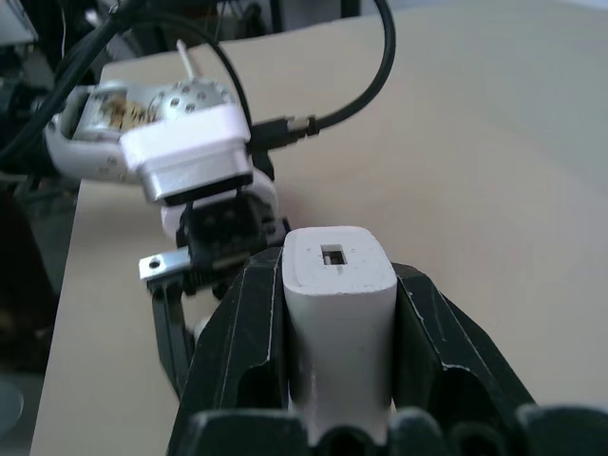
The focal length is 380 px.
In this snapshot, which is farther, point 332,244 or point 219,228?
point 219,228

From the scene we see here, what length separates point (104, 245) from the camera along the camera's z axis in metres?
0.286

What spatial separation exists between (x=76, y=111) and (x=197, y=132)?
14.6 centimetres

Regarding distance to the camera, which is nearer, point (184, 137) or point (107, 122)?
point (184, 137)

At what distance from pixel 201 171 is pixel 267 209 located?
0.075 m

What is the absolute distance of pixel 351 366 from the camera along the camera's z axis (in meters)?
0.072

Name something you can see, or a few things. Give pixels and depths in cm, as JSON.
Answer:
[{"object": "white charger", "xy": [337, 286], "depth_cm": 6.8}]

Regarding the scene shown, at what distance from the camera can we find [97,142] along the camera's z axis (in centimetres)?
22.5

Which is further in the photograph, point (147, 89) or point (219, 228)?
point (147, 89)

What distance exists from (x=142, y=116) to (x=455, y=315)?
22.3cm

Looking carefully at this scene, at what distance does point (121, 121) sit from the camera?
0.227 metres

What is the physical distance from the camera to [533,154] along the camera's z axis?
1.090ft

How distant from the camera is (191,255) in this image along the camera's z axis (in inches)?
6.97

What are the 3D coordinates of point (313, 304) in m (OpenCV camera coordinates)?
(0.003, 0.014, 0.067)

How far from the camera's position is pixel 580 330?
0.687 feet

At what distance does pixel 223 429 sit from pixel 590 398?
0.212 m

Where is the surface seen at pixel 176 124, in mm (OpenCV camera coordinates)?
(-44, -37, 135)

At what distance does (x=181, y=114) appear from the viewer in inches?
8.89
